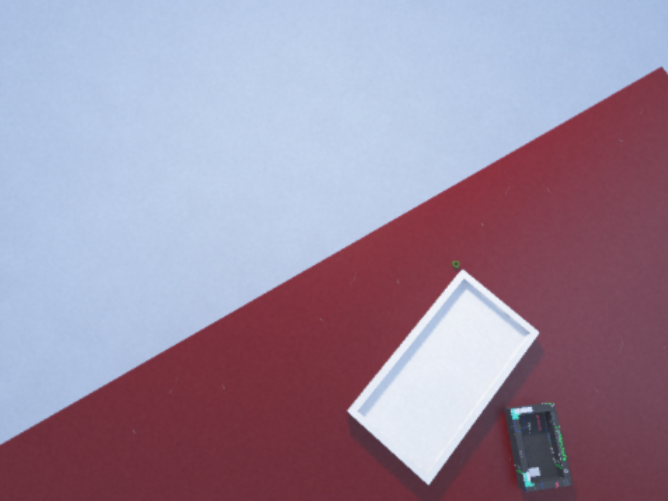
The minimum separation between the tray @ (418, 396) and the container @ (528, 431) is 2.7 centimeters.
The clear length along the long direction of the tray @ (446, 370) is 23.8 centimeters.
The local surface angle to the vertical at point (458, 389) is 90°.
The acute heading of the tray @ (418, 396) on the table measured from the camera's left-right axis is 49°.
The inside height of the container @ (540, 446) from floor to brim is 1.9 centimeters.
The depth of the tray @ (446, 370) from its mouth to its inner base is 1.3 centimeters.
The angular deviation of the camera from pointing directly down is 14°.
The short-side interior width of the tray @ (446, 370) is 12.0 centimeters.
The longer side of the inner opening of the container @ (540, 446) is 8.4 centimeters.
